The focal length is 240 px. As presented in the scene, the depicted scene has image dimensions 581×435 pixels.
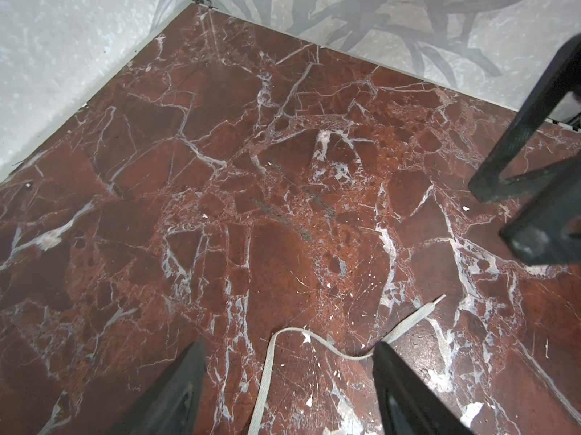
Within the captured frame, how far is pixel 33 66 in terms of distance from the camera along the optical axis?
12.39 inches

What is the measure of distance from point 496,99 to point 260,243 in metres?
0.497

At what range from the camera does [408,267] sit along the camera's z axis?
273mm

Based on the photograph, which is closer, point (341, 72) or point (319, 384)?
point (319, 384)

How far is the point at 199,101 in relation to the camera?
355mm

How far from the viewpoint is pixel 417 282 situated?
26.6 centimetres

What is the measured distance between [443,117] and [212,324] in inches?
16.03

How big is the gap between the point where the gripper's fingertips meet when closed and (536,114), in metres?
0.162

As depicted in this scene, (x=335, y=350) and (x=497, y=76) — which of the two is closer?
(x=335, y=350)

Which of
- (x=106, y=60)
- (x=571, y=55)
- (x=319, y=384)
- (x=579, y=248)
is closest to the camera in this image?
(x=579, y=248)

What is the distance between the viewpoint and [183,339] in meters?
0.234

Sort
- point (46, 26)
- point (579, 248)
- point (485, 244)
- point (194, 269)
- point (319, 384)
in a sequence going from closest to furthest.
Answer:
point (579, 248) < point (319, 384) < point (194, 269) < point (485, 244) < point (46, 26)

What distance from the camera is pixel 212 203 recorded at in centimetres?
29.2

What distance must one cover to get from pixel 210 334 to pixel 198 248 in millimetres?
85

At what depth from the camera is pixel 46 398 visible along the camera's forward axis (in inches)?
8.29

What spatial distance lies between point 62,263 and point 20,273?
40 millimetres

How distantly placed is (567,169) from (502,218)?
0.282 metres

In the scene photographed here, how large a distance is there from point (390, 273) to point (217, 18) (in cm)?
48.8

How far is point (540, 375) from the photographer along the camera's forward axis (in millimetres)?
237

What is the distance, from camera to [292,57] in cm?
40.4

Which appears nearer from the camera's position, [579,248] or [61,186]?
[579,248]

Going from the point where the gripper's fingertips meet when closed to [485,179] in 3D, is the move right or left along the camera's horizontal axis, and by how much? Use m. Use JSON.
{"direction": "right", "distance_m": 0.112}

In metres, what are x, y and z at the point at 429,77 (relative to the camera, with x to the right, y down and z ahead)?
(0.262, -0.247, 0.461)

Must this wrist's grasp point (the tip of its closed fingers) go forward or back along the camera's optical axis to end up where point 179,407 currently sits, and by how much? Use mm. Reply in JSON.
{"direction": "back", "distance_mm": 18}

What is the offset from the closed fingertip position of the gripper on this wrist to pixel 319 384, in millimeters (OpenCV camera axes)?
(27, 93, 131)

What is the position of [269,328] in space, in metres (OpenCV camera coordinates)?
(-0.020, 0.103, 0.242)

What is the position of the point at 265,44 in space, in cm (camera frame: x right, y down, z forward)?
(-4.2, -27.4, 41.3)
